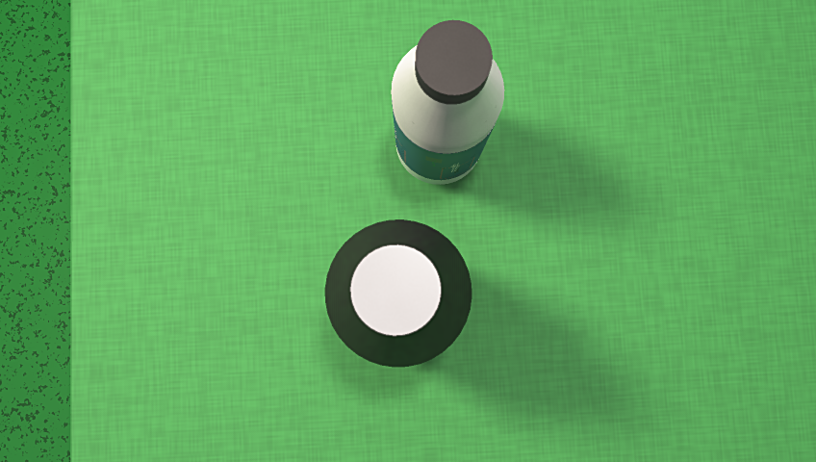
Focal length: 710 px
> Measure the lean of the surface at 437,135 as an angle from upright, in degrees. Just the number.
24
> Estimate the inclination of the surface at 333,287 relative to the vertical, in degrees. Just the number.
27
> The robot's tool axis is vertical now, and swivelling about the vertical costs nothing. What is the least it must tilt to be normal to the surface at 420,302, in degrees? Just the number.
0
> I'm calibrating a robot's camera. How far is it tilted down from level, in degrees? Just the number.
84
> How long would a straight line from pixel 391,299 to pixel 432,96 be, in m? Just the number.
0.09
